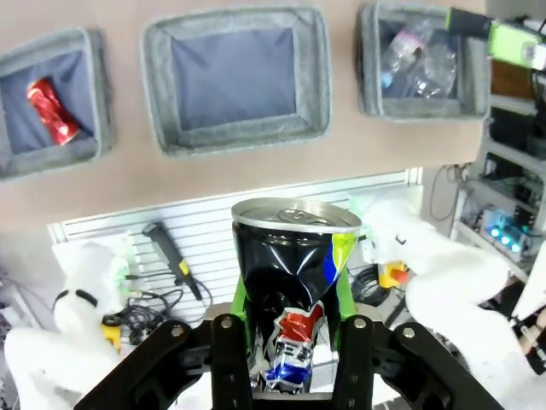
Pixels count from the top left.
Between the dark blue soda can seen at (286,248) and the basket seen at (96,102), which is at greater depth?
I'd go with the basket.
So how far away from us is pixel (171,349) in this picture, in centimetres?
That's 9.2 cm.
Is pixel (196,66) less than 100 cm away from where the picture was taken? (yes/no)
Yes
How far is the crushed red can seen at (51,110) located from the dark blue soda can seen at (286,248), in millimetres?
Somewhere around 512 mm.
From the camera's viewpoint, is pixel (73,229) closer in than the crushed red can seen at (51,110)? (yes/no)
No
